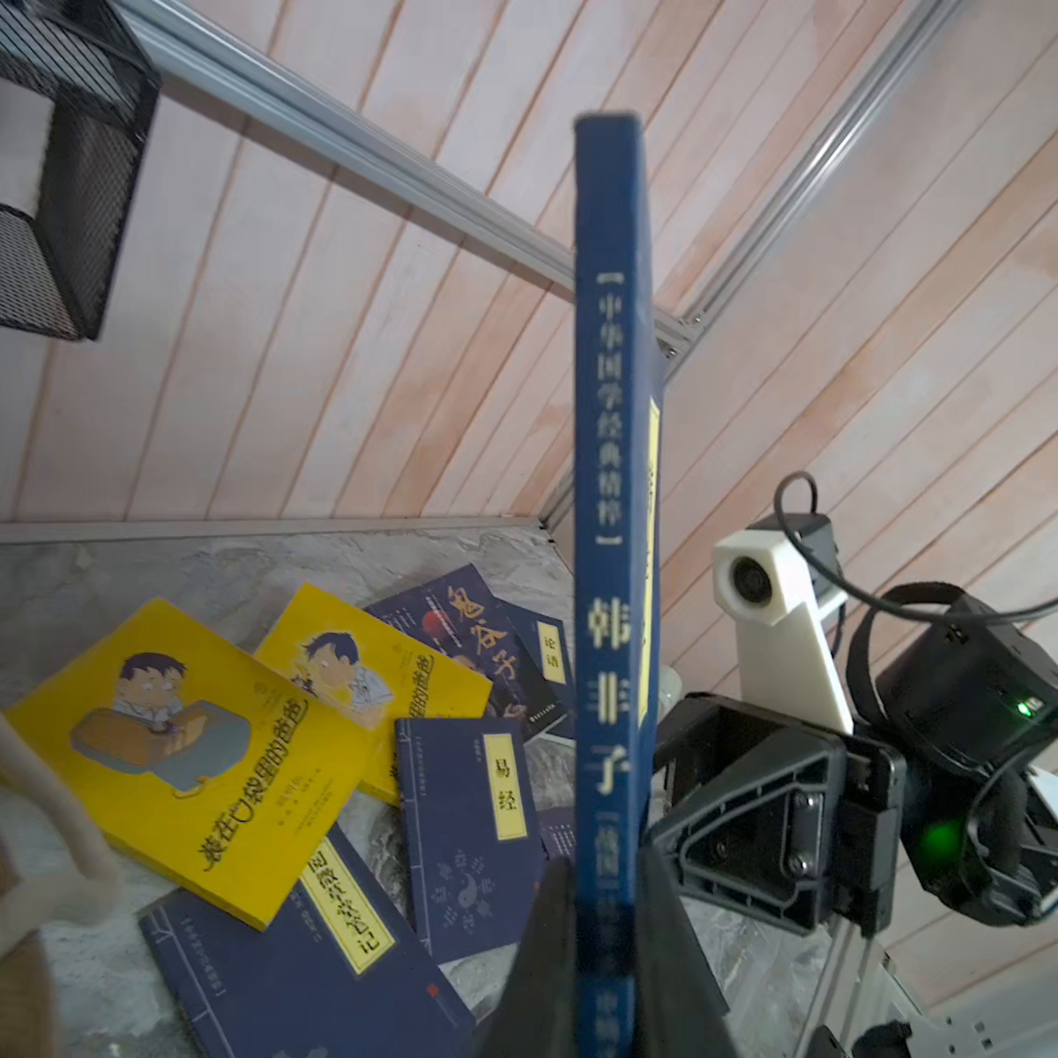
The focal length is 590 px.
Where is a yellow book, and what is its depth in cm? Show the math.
Location: (210, 765)
Endpoints: (61, 671), (322, 838)
Size in pixels = √((322 − 61)² + (838 − 671)²) = 310 px
Actual size ≈ 20.6 cm
Depth = focal length × actual size / size in pixels = 590 × 20.6 / 310 = 39.2 cm
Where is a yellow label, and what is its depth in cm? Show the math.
Location: (351, 920)
Endpoints: (311, 858), (377, 959)
Size in pixels = √((377 − 311)² + (959 − 858)²) = 121 px
Actual size ≈ 8.2 cm
Depth = focal length × actual size / size in pixels = 590 × 8.2 / 121 = 40.0 cm
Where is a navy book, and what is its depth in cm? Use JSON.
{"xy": [469, 813], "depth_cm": 52.5}
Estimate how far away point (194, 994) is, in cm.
35.1
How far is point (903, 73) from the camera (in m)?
0.737
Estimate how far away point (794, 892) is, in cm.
20.6
